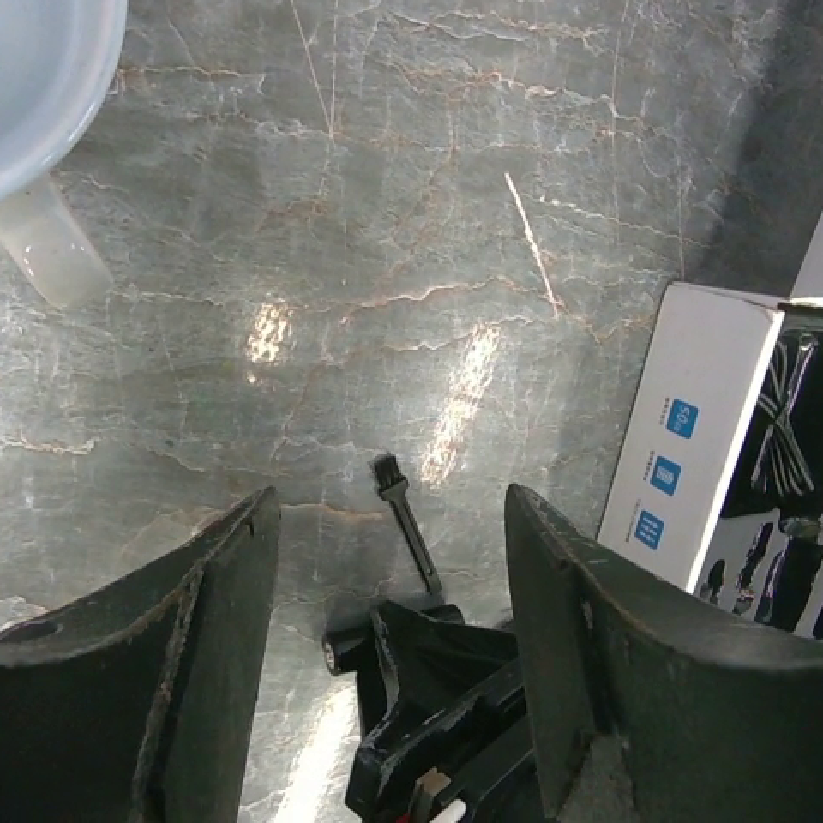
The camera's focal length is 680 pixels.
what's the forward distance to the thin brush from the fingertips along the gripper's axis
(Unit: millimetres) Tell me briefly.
81 mm along the approach axis.
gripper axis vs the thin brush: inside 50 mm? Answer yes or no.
No
